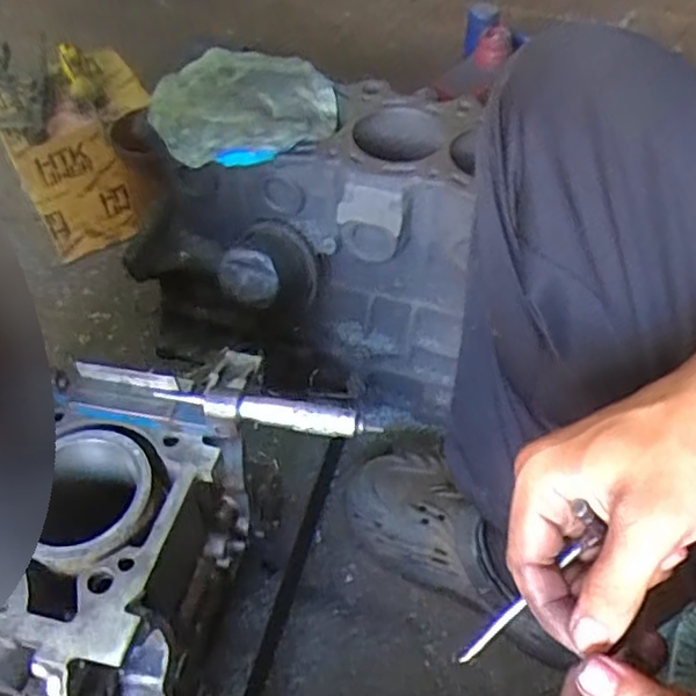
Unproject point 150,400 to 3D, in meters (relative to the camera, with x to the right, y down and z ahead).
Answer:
(-0.127, 0.034, 0.465)

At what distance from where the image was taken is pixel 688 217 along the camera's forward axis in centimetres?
37.0

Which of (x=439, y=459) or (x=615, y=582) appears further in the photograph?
(x=439, y=459)

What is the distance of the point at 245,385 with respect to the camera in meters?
0.495

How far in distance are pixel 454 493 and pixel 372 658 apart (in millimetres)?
161

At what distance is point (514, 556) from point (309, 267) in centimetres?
46.3

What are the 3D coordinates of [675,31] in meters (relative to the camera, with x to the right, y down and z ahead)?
(0.614, -0.592, 1.359)

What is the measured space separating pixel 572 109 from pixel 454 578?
420 mm

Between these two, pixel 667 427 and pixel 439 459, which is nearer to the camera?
pixel 667 427

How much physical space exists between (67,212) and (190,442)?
58.9cm

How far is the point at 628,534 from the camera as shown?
0.274m

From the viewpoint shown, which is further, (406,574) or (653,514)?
(406,574)

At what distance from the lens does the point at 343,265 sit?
728 mm

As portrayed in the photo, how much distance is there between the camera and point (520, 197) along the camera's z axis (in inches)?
16.16

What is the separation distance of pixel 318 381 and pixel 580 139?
47.8 cm

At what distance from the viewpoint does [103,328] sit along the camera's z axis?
0.896 meters

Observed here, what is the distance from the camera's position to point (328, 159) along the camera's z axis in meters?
0.664

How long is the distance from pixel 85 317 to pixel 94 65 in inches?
13.47

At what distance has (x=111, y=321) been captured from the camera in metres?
0.909

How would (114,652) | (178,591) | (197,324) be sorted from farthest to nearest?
(197,324) > (178,591) > (114,652)

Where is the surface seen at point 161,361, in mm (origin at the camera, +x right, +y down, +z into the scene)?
(-218, 16, 850)

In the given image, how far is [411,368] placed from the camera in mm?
758

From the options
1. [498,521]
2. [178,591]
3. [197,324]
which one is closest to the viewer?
[178,591]
